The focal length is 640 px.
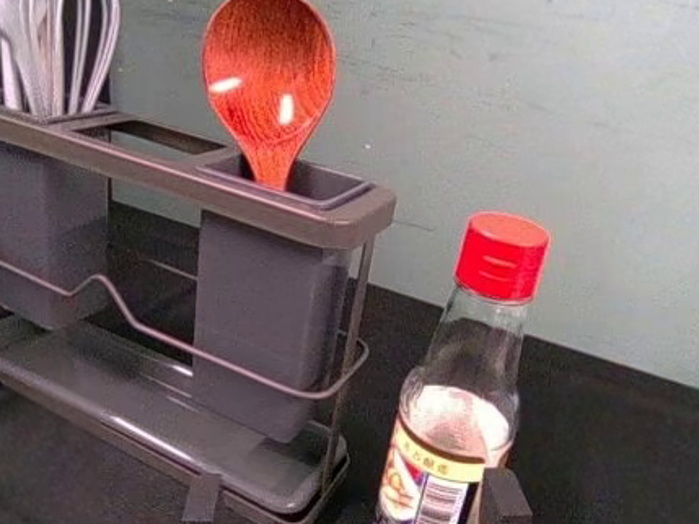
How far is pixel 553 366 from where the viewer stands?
49.1 centimetres

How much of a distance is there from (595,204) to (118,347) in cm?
57.9

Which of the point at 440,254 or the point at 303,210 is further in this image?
the point at 440,254

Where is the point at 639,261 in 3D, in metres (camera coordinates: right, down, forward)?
(0.336, -0.001, 0.765)

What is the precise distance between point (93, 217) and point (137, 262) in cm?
19.5

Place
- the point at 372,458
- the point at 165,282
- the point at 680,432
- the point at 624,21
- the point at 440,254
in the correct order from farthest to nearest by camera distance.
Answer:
the point at 440,254 > the point at 624,21 > the point at 165,282 > the point at 680,432 > the point at 372,458

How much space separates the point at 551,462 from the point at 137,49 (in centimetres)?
80.6

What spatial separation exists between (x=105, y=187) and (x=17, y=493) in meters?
0.162

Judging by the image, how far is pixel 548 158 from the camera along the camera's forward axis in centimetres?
76.3

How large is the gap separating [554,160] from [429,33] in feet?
0.688

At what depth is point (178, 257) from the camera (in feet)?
1.821

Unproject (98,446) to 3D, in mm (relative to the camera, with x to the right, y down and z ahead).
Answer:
(-133, 98, 332)

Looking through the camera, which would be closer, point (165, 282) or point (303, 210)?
point (303, 210)

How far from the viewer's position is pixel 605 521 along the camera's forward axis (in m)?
0.355

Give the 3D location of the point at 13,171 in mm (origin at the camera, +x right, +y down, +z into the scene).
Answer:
(-171, -46, 315)

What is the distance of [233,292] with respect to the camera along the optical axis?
0.278 metres

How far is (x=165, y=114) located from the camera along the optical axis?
0.938m

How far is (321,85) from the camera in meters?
0.285

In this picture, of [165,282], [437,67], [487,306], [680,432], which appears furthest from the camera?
[437,67]

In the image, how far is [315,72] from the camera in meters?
0.285

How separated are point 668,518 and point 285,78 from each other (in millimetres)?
313

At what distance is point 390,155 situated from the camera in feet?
2.732

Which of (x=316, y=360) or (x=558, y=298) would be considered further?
(x=558, y=298)
